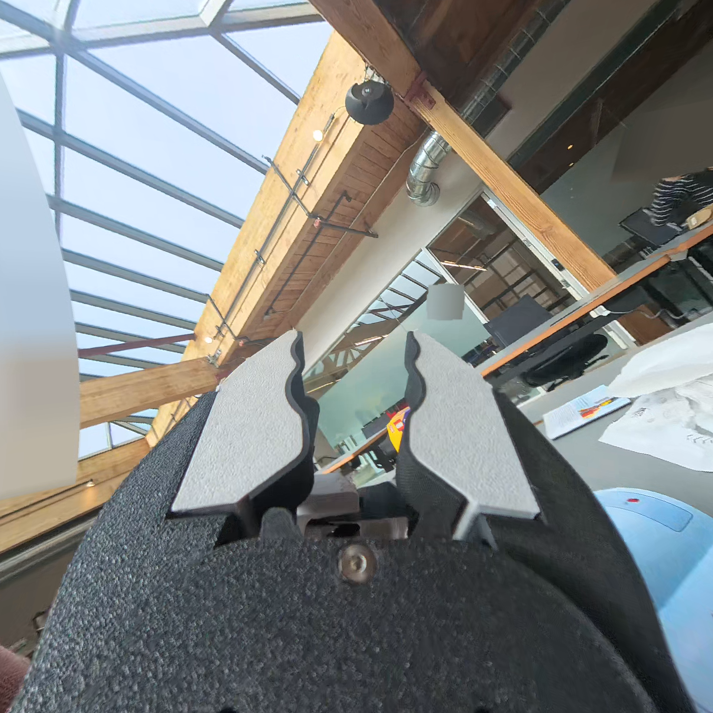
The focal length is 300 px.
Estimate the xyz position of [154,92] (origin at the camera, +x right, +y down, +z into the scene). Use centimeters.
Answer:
(-205.6, -268.7, 304.7)

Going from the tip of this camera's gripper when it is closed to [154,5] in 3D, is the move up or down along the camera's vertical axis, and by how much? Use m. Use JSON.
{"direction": "up", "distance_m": 3.036}

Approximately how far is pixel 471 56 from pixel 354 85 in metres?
1.83

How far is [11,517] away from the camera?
4913 millimetres

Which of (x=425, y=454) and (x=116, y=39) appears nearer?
(x=425, y=454)

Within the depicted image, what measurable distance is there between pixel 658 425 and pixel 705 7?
4.44 meters

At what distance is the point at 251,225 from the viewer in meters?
4.04

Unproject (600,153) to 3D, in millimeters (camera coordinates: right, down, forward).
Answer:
(2384, -1978, 2920)

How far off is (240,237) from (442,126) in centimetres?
294.8

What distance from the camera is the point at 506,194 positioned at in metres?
2.28

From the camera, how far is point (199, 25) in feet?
8.86

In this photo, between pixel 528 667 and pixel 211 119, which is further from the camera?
pixel 211 119

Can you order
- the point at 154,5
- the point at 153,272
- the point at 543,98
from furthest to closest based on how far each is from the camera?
the point at 153,272 > the point at 543,98 > the point at 154,5

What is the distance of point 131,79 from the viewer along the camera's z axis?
293.6 cm

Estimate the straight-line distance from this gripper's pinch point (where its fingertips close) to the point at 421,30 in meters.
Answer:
3.51

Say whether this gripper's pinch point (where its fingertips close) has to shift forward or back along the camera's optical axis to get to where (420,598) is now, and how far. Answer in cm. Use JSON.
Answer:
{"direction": "back", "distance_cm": 9.8}

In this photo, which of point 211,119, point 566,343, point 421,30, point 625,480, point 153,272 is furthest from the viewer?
point 153,272

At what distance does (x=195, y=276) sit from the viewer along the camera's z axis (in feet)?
16.18

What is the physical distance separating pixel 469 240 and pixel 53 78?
4.55 m

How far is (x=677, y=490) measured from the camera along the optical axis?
215 mm

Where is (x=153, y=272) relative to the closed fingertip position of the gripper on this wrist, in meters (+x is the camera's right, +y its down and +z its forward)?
(-3.174, -1.314, 4.545)

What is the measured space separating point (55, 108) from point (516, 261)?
513.1cm

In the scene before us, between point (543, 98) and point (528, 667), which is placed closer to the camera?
point (528, 667)

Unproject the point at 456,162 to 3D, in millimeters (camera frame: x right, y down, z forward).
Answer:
(1217, -2364, 3637)

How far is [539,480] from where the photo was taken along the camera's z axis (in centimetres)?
6.7

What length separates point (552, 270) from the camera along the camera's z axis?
336.8 centimetres

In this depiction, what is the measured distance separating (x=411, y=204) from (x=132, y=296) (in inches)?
182.72
